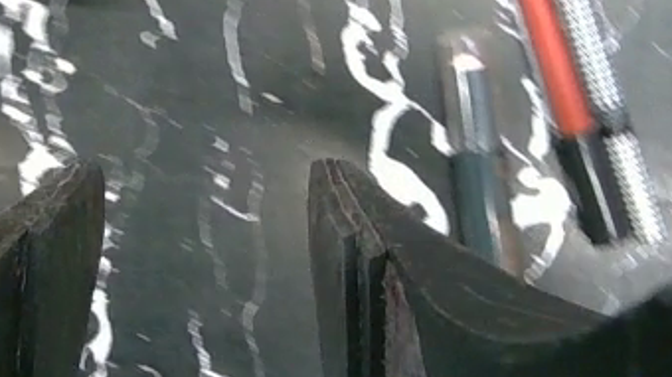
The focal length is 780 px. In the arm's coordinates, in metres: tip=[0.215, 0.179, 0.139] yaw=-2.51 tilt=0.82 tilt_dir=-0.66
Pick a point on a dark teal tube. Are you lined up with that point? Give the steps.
Dark teal tube: at (475, 160)
Going straight down, the gripper lands at: (317, 100)
Error right in the image ≈ 0.053 m
Error up in the image ≈ -0.019 m
Image right, in the arm's axes = (cos(yaw), sin(yaw)) = (cos(-2.51), sin(-2.51)) = (-0.807, -0.590)
Image up, in the arm's axes = (-sin(yaw), cos(yaw)) = (0.590, -0.807)
Move = error right × image right + error up × image up = 0.053 × (-0.807, -0.590) + (-0.019) × (0.590, -0.807) = (-0.054, -0.016) m
New position = tip + move = (0.215, 0.179) + (-0.054, -0.016) = (0.161, 0.163) m
Length of the move = √((-0.054)² + (-0.016)²) = 0.056 m
Lined up (within 0.02 m)? 0.056 ≥ 0.02, so no
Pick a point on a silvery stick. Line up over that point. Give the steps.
Silvery stick: at (578, 10)
Going straight down, the gripper lands at: (317, 100)
Error right in the image ≈ 0.082 m
Error up in the image ≈ 0.031 m
Image right, in the arm's axes = (cos(yaw), sin(yaw)) = (cos(-2.51), sin(-2.51)) = (-0.807, -0.590)
Image up, in the arm's axes = (-sin(yaw), cos(yaw)) = (0.590, -0.807)
Move = error right × image right + error up × image up = 0.082 × (-0.807, -0.590) + 0.031 × (0.590, -0.807) = (-0.048, -0.073) m
New position = tip + move = (0.215, 0.179) + (-0.048, -0.073) = (0.167, 0.106) m
Length of the move = √((-0.048)² + (-0.073)²) = 0.087 m
Lined up already (within 0.02 m)? 0.087 ≥ 0.02, so no
